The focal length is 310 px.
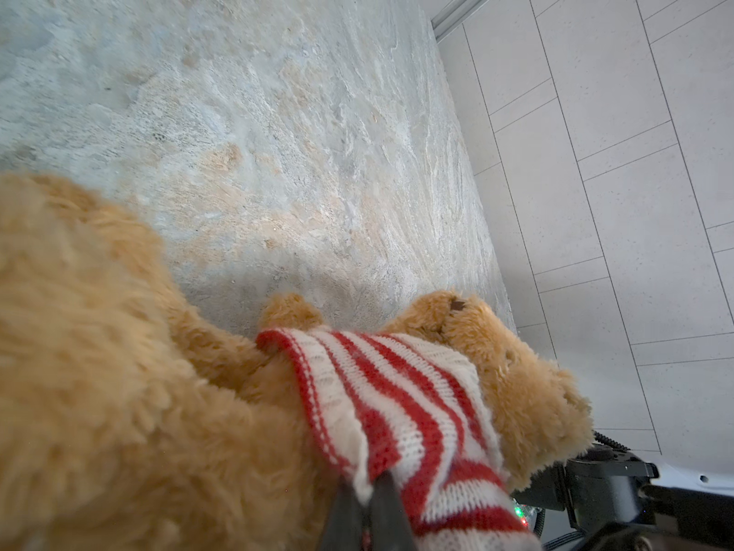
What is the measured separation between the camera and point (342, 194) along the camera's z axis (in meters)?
0.302

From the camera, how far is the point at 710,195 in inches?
19.79

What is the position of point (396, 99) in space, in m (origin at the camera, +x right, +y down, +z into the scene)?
(0.041, -0.231, 0.450)

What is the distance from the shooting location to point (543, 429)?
13.4 centimetres

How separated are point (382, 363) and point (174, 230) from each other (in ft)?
0.458

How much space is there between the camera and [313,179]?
0.275 metres

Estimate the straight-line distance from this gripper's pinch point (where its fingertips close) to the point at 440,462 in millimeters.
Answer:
24

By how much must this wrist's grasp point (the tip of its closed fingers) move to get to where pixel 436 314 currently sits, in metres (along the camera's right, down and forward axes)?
(0.041, -0.034, 0.087)

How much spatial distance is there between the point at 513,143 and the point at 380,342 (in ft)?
2.183

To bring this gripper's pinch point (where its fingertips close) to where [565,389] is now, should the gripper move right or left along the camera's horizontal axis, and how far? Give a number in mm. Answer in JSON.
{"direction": "right", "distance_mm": 95}

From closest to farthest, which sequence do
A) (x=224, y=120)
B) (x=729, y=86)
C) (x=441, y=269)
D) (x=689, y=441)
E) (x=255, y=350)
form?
(x=255, y=350), (x=224, y=120), (x=441, y=269), (x=729, y=86), (x=689, y=441)

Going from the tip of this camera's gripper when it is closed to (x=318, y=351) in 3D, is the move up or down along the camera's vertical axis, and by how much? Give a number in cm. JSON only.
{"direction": "up", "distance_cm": 2.9}

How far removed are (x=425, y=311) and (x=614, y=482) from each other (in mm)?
291

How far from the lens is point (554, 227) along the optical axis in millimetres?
630

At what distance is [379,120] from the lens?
0.396 m

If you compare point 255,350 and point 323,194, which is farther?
point 323,194

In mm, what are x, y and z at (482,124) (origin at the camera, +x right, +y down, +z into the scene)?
(253, -307, 694)

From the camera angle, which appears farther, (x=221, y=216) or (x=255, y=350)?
(x=221, y=216)

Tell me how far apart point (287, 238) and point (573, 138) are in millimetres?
622

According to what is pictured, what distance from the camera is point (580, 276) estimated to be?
0.610m

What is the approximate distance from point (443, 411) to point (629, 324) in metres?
0.659

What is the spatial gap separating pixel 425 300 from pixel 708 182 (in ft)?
2.036

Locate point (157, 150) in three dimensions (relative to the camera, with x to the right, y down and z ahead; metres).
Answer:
(-0.121, -0.067, 0.181)

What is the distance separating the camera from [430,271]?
40.3 centimetres

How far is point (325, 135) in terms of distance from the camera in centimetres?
30.5

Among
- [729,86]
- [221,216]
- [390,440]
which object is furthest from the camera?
[729,86]

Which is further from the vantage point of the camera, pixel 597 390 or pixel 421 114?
pixel 597 390
